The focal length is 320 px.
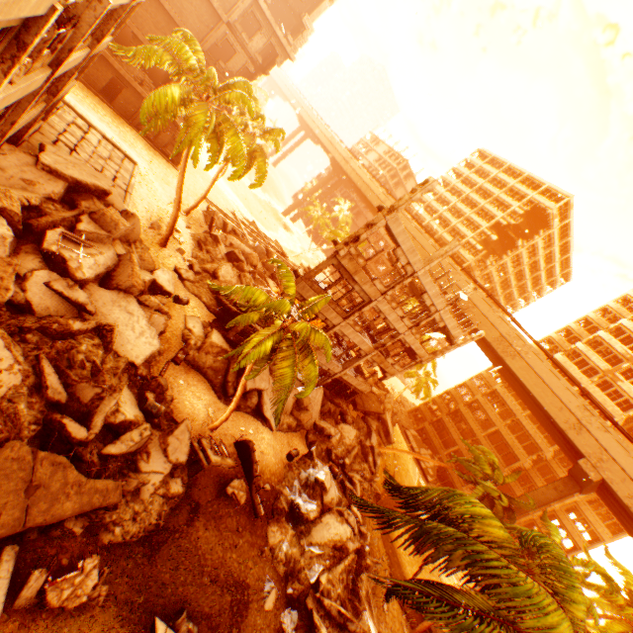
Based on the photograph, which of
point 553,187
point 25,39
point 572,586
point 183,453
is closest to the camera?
point 25,39

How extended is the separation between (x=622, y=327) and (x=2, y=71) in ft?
196

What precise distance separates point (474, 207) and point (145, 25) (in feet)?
204

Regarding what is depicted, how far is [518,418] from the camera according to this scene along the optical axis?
4372 cm

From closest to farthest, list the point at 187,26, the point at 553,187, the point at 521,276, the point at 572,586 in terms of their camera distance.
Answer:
the point at 572,586 → the point at 187,26 → the point at 553,187 → the point at 521,276

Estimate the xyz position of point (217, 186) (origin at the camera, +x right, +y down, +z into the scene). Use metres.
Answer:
(-13.32, -17.43, 42.41)

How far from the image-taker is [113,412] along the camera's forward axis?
10852 millimetres

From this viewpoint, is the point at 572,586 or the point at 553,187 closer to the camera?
the point at 572,586

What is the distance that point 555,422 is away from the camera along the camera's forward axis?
28.1 meters

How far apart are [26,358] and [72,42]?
9.29m

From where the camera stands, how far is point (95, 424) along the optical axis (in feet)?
33.7

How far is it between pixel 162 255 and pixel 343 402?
18.8 metres

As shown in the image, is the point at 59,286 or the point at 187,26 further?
the point at 187,26

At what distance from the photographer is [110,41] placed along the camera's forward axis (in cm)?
1564

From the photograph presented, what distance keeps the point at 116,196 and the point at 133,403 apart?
40.5 feet

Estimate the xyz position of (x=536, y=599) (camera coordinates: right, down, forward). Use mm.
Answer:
(3569, 4595, 5133)

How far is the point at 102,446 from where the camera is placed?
1045cm

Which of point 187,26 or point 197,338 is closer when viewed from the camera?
point 197,338

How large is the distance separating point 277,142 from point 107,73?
51.5ft

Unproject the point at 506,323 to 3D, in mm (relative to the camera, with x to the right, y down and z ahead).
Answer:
(20209, 787, 33594)

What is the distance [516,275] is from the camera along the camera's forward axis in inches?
2490

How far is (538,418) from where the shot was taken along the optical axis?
120 feet

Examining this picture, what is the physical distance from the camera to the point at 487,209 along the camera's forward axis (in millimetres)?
60312
